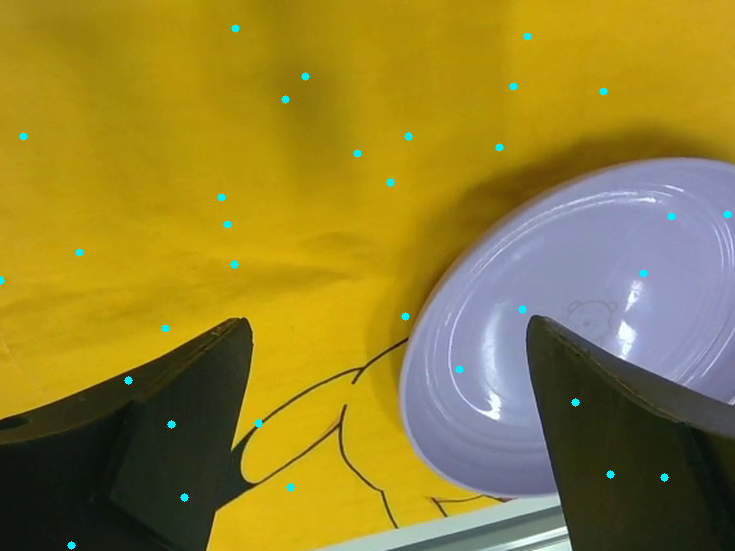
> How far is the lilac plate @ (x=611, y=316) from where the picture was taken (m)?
0.251
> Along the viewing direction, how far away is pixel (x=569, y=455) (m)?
0.114
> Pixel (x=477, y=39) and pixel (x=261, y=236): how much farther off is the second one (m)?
0.029
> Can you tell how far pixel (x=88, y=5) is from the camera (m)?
0.147
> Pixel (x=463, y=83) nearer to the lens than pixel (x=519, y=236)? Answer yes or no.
yes
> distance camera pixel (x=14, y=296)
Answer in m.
0.194
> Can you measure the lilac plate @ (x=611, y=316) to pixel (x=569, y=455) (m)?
0.159
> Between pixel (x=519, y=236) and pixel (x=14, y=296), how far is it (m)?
0.198
